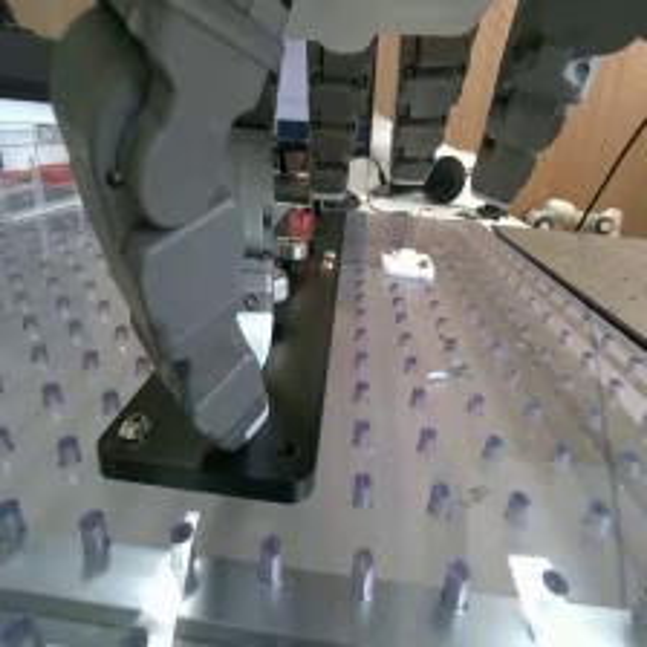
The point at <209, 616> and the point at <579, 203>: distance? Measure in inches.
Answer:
124.6 inches
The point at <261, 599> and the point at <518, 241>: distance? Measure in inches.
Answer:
17.8 inches
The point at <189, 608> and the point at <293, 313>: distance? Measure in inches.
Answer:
5.4 inches
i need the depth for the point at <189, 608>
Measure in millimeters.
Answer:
93 millimeters
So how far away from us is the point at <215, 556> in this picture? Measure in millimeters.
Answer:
105 millimeters
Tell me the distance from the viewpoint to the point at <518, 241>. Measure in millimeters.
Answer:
461 millimeters
